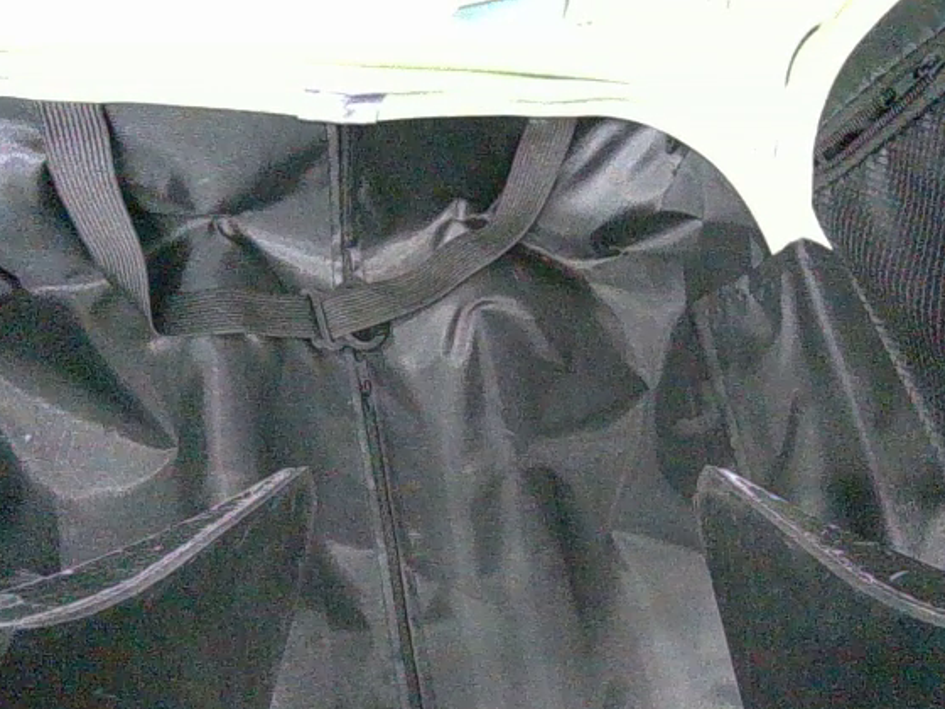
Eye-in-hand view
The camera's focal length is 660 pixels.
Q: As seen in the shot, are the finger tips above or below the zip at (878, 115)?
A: below
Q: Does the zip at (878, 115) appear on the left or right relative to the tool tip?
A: right
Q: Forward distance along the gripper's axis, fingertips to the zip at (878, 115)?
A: 21.5cm
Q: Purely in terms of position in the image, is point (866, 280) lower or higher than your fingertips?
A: higher
